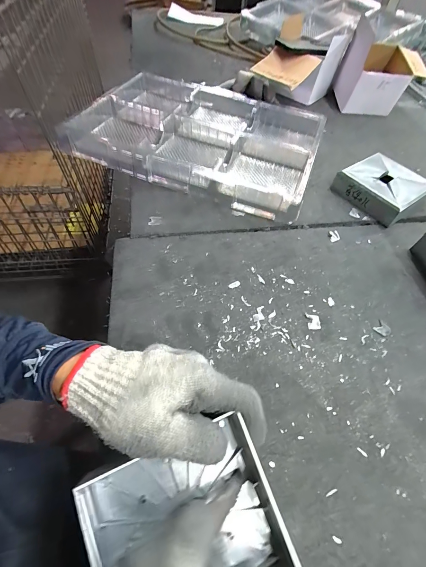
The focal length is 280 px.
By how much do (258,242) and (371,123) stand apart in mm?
551

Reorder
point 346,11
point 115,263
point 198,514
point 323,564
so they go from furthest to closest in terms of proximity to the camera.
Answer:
point 346,11 > point 115,263 > point 323,564 > point 198,514

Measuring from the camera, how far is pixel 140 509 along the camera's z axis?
22.6 cm

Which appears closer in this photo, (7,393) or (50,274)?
(7,393)

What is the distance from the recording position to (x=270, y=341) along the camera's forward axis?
351 mm

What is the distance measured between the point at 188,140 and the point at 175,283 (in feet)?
1.180

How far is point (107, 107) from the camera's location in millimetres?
591

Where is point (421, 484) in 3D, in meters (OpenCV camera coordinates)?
(0.208, 0.200, 0.274)

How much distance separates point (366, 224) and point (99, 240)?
0.991 meters

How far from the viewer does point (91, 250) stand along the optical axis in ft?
3.700

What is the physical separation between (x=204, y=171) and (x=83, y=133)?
256 millimetres

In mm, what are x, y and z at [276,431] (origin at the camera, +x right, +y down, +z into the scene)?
(67, 157, 292)

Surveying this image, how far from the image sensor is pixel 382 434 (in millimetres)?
297

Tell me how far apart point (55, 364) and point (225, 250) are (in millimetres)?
280

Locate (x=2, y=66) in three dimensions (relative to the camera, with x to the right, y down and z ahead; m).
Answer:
(-1.002, -1.034, 1.311)

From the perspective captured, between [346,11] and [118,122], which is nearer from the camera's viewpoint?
[118,122]

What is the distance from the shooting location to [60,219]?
962 millimetres

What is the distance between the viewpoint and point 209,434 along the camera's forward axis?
206 mm

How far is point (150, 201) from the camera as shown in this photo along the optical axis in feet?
1.582

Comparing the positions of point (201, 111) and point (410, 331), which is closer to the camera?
point (410, 331)

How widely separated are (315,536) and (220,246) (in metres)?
0.351

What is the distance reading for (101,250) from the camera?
1147 millimetres

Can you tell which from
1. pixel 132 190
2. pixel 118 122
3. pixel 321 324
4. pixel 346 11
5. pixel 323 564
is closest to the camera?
pixel 323 564
